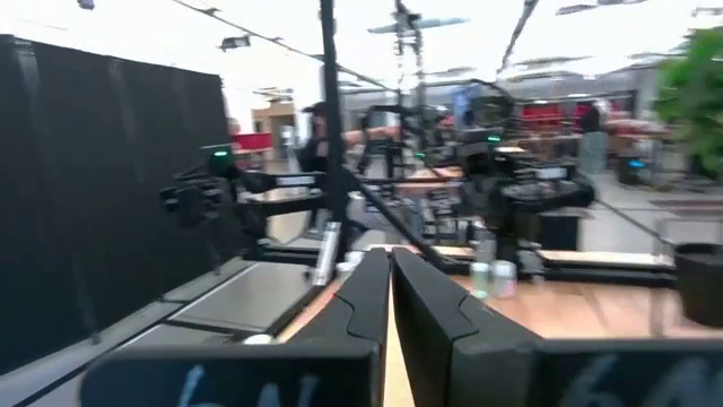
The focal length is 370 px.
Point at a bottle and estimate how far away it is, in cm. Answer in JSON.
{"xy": [503, 267], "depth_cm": 65.0}
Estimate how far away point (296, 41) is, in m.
4.36
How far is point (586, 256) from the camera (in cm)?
83.9
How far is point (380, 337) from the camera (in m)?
0.06
